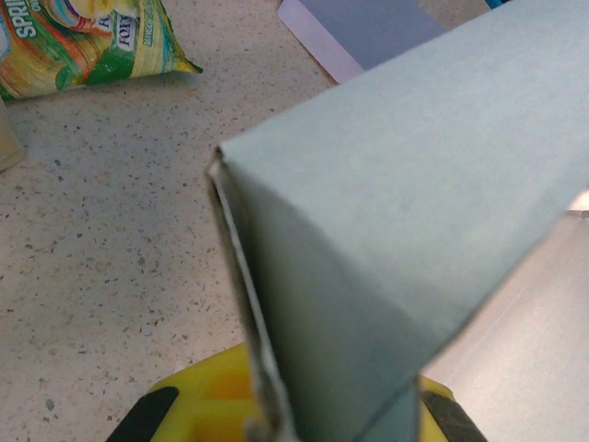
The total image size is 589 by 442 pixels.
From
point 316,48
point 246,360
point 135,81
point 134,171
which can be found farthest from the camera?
point 316,48

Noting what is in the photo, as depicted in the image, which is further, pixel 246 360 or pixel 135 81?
pixel 135 81

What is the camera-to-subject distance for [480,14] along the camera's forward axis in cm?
57.4

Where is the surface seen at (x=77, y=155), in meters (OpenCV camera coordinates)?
(-0.143, -0.043, 0.235)

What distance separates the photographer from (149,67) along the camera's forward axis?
25.8 cm

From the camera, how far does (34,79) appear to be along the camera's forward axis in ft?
0.746

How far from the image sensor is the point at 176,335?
0.706ft

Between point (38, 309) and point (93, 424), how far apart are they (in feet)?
0.223

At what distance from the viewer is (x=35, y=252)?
8.02 inches

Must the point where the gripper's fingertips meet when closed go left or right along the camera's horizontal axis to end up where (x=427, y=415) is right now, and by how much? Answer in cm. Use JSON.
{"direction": "right", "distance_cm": 2.0}

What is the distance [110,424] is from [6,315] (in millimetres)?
79

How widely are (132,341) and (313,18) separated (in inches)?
13.43

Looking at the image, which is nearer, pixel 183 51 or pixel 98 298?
pixel 98 298

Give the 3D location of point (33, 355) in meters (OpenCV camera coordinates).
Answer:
(-0.136, 0.071, 0.185)

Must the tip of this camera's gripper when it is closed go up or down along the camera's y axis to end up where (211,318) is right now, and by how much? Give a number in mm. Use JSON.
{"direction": "down", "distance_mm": 28}

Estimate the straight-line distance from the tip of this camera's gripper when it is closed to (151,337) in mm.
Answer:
148

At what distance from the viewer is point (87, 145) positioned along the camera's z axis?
0.787ft

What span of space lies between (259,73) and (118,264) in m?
0.211

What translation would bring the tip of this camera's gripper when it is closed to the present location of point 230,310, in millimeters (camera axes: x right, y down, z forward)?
(-43, 25, 140)

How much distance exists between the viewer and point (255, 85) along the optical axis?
321 mm

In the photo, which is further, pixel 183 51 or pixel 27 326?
pixel 183 51

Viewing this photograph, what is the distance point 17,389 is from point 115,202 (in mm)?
113

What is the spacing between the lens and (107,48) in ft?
0.793

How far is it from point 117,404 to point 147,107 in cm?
20.1

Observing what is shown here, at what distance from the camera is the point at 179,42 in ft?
1.005

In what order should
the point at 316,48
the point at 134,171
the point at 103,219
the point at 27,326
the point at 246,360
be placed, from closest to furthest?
the point at 246,360
the point at 27,326
the point at 103,219
the point at 134,171
the point at 316,48

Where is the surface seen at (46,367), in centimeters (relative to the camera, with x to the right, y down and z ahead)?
(-12.9, 7.7, 18.5)
